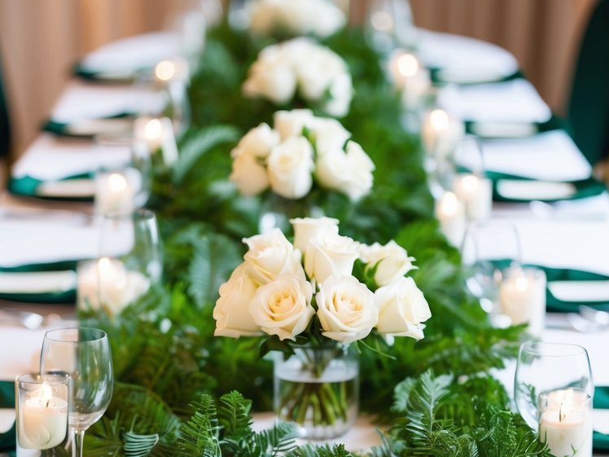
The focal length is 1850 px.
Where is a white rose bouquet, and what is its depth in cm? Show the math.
Position in the image: (320, 314)
Opposite edges: (310, 434), (326, 216)
Apparent size = √((326 - 310)² + (434 - 216)²) = 219 px
True size ≈ 23.4 cm
Distance = focal length · true size / apparent size = 1850 · 23.4 / 219 = 197.7 cm
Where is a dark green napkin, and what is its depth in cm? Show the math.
Position in the image: (577, 184)
Opposite edges: (493, 186), (604, 191)
Apparent size = √((604 - 493)² + (191 - 186)²) = 111 px
True size ≈ 19.3 cm
Distance = focal length · true size / apparent size = 1850 · 19.3 / 111 = 321.7 cm
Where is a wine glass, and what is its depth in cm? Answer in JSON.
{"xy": [81, 389], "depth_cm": 195.2}
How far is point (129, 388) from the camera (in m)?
2.17
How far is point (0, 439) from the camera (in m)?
2.10
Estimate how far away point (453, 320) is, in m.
2.33
